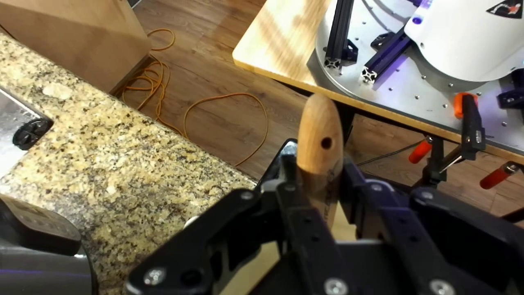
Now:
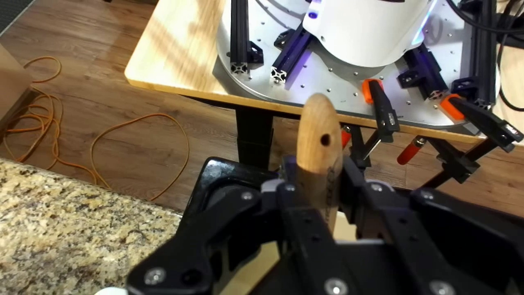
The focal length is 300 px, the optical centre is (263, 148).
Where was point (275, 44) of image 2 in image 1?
[372, 45]
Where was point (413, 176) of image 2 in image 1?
[501, 209]
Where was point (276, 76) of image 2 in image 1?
[366, 76]
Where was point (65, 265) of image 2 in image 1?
[163, 199]
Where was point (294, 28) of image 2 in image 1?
[395, 31]
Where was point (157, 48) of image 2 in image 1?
[263, 35]
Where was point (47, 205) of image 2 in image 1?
[157, 150]
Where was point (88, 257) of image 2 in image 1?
[179, 197]
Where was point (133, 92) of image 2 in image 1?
[228, 70]
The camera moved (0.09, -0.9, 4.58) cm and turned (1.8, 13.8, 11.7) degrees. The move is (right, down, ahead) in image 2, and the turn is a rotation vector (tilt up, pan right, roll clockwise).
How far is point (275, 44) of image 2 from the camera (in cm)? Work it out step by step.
Same point in image 1: (372, 45)
Lens distortion: small
Without the rotation = (372, 45) rotated by (-1.8, -13.8, -11.7) degrees = (275, 48)
Shift in y = 48 - 44 = 4 px, too small to triangulate
Depth ≈ 47.7 cm
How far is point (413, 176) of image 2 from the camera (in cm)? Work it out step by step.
Same point in image 1: (501, 209)
Lens distortion: small
Without the rotation = (501, 209) rotated by (-1.8, -13.8, -11.7) degrees = (408, 173)
Shift in x = 408 - 413 = -5 px, too small to triangulate
Depth ≈ 135.4 cm
